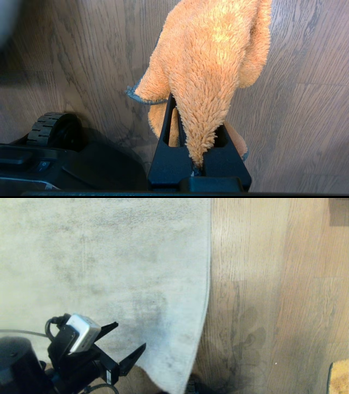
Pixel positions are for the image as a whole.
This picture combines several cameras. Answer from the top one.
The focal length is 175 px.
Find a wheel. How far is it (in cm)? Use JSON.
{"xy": [54, 131], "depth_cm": 41.6}
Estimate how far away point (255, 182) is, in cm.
52.9
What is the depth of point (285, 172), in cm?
50.2
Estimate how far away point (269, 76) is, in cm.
38.7
